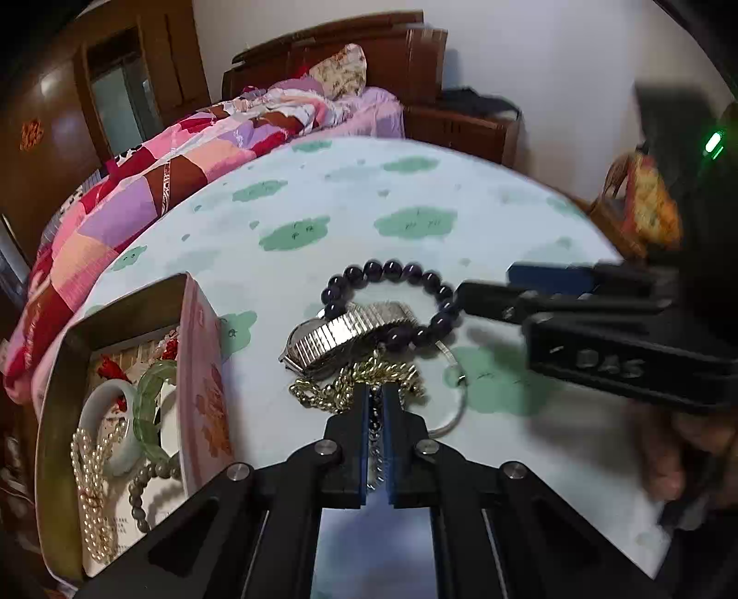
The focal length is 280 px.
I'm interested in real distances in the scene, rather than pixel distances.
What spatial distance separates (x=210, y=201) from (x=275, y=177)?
0.299 ft

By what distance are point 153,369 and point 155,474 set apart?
0.07 metres

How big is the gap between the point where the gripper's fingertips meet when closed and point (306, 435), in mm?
42

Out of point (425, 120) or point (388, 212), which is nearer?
point (388, 212)

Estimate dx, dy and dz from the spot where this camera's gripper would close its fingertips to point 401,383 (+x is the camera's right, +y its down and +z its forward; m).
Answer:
(0.015, -0.001, 0.012)

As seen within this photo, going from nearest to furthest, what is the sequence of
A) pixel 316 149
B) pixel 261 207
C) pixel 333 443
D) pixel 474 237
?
pixel 333 443, pixel 474 237, pixel 261 207, pixel 316 149

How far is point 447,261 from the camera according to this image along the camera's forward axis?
0.661 feet

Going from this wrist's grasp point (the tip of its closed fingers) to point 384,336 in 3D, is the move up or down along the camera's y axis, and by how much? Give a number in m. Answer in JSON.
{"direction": "up", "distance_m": 0.025}

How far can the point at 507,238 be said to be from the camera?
0.689ft

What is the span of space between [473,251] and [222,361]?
196 mm

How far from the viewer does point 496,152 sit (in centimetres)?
103.8

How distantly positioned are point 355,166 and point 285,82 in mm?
1354

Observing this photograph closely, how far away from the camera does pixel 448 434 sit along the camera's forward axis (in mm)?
129

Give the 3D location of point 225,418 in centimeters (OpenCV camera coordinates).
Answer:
(-8.1, 5.5, 13.5)

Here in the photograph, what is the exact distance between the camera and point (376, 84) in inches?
45.73

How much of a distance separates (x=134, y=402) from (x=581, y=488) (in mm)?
256

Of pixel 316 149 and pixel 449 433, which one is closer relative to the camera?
pixel 449 433

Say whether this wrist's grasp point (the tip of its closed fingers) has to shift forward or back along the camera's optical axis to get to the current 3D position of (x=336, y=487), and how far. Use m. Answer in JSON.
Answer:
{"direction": "back", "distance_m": 0.065}

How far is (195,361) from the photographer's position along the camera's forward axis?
0.12 metres

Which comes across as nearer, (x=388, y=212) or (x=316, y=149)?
(x=388, y=212)

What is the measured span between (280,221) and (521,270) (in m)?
0.21

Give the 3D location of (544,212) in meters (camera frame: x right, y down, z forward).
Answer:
(0.169, -0.104, 0.229)

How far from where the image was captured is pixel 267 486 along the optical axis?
6.4cm

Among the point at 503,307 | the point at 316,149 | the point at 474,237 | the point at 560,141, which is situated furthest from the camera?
the point at 560,141

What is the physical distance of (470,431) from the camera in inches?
5.05

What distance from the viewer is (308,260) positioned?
216mm

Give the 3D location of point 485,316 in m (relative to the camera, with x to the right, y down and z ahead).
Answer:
(0.055, -0.001, 0.131)
